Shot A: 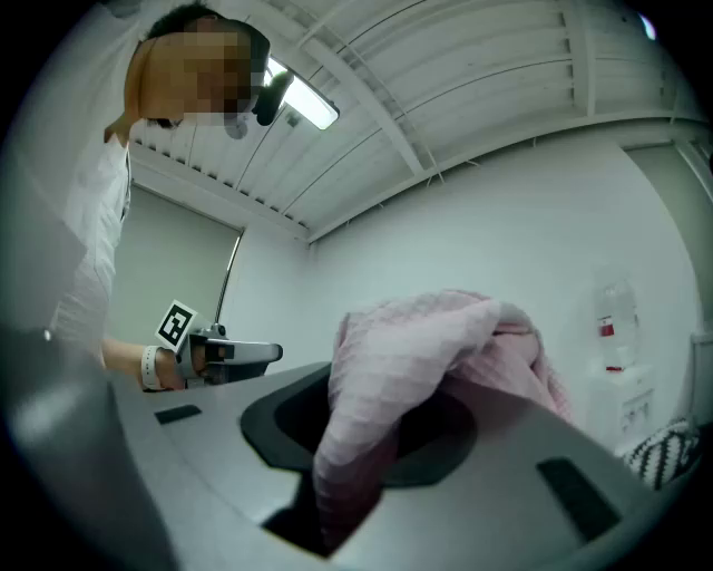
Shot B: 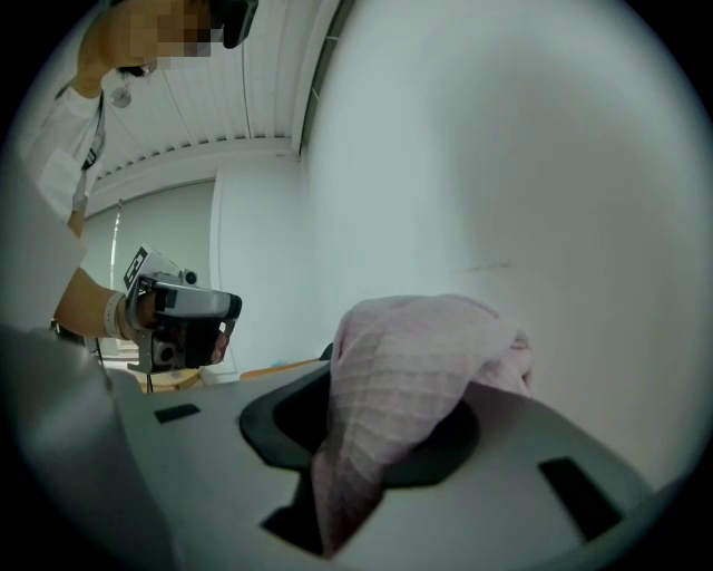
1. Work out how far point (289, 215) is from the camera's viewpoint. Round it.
about 1.5 meters
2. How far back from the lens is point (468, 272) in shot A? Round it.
about 1.0 meters
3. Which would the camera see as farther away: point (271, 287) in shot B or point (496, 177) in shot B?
point (271, 287) in shot B
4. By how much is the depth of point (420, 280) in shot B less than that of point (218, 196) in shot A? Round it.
1.1 meters
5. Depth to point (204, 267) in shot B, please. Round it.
about 1.3 meters
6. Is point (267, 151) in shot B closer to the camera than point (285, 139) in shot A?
nope
